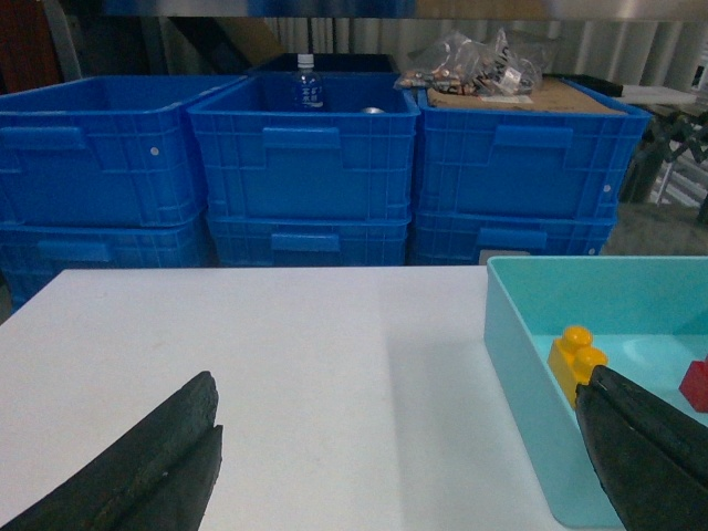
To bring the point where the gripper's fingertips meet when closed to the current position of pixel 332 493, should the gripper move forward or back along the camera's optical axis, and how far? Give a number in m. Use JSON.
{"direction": "forward", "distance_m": 0.239}

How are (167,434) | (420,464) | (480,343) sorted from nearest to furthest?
1. (167,434)
2. (420,464)
3. (480,343)

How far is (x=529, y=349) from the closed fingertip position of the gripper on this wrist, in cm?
27.2

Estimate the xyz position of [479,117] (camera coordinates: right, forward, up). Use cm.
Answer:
(16.0, 62.2, 22.1)

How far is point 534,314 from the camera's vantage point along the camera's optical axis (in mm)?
493

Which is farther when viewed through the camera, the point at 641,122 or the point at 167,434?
the point at 641,122

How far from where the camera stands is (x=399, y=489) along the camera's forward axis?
343 mm

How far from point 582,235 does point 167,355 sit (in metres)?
0.61

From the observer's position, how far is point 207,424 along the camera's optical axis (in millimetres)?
96

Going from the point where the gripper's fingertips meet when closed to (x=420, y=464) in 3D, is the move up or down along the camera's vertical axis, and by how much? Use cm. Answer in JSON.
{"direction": "down", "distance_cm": 13.0}

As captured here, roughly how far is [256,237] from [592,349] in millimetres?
483

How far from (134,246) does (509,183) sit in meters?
0.55

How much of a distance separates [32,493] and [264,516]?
182 millimetres

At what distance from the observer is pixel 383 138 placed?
605mm

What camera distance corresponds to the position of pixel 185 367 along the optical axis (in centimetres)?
46.4

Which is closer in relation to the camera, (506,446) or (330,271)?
(506,446)

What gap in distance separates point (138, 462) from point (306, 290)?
52.1 centimetres

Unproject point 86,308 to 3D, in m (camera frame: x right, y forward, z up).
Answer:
(-0.346, 0.556, -0.040)

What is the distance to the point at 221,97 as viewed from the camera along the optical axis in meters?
0.70

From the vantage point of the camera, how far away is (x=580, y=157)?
2.103 feet

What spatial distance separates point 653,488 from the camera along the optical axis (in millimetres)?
77

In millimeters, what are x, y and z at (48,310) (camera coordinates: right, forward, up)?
(-391, 551, -42)

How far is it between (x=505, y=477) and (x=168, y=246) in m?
0.52

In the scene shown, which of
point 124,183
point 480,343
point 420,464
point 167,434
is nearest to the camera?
point 167,434

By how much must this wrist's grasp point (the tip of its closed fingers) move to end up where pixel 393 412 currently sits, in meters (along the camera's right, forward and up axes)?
(0.018, 0.310, -0.102)

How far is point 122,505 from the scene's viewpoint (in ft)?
0.24

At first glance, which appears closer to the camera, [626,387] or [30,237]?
[626,387]
